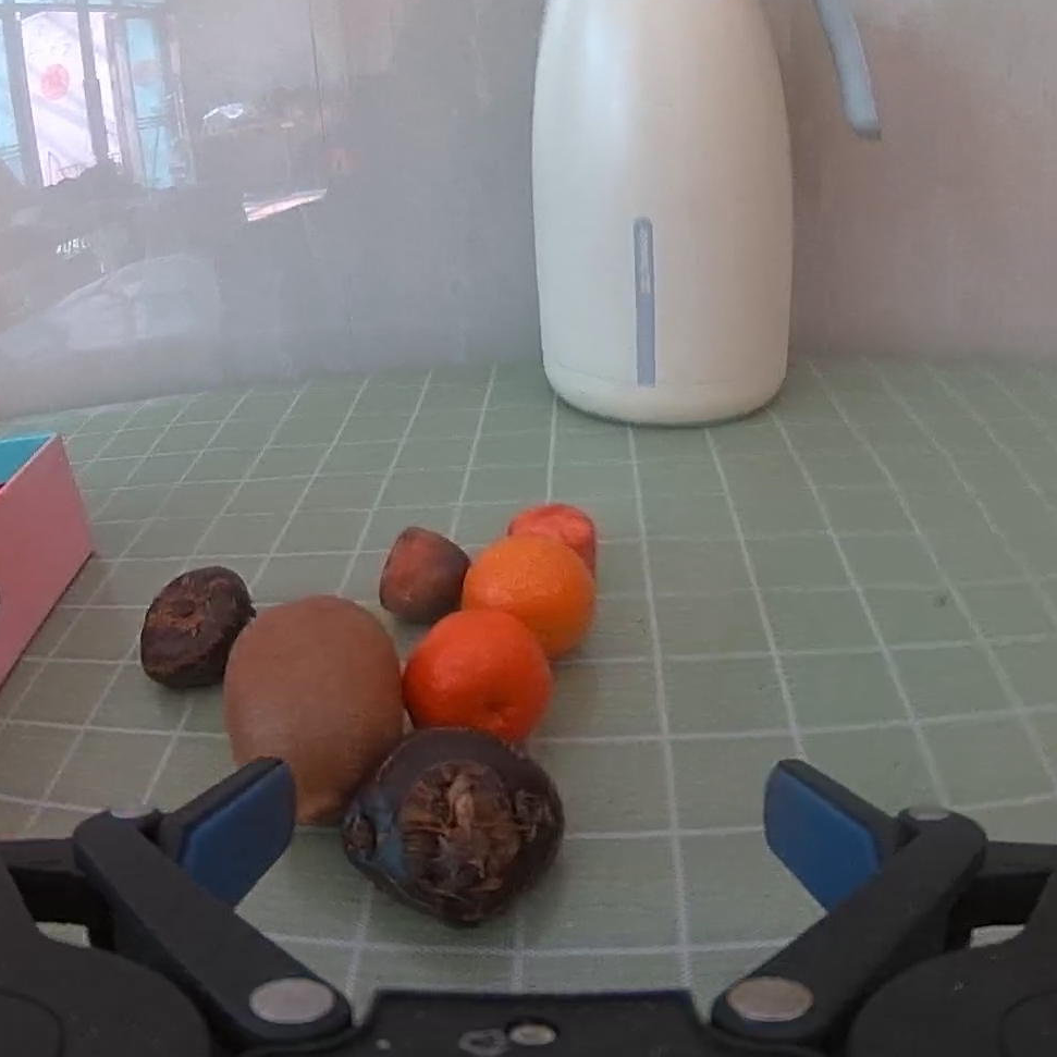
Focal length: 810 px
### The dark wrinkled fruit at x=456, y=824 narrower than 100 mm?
Yes

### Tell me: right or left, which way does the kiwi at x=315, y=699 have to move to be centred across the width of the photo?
Right

